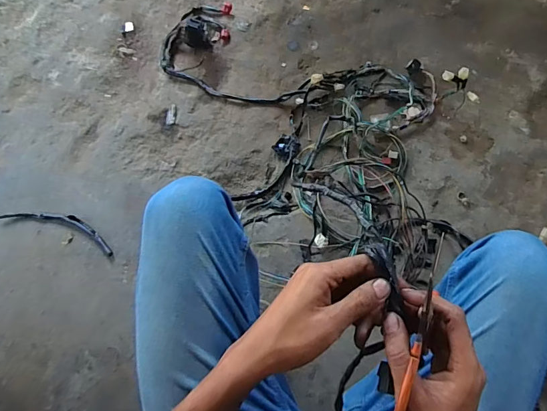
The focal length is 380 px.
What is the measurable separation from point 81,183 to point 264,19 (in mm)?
607

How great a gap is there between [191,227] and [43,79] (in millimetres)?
842

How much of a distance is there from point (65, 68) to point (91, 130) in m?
0.214

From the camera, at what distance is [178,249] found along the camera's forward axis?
47.0 cm

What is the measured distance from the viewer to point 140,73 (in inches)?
41.23

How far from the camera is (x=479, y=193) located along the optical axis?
781mm

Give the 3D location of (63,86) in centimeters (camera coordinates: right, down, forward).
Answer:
(-52.1, -31.1, 104.6)

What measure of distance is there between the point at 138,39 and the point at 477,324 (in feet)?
3.495

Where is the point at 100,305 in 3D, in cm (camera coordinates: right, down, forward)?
(-33.0, 18.9, 86.3)

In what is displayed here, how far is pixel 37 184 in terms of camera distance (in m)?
0.968

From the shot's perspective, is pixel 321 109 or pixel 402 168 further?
pixel 321 109

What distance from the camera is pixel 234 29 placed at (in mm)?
1019

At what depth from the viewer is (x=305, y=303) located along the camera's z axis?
0.342 m

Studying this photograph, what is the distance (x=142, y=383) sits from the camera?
1.647 ft

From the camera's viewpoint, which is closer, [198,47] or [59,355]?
[59,355]

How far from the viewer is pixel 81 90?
3.415ft

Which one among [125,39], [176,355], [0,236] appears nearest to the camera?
[176,355]

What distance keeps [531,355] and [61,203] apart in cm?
93.2

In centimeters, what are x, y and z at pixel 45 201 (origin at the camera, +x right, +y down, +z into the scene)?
(-49.3, -1.9, 95.8)

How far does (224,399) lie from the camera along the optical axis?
1.185 feet

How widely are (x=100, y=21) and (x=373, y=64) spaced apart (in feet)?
2.516

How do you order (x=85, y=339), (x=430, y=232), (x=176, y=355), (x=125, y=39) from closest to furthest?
(x=176, y=355) → (x=430, y=232) → (x=85, y=339) → (x=125, y=39)

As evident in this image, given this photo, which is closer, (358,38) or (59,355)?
(59,355)
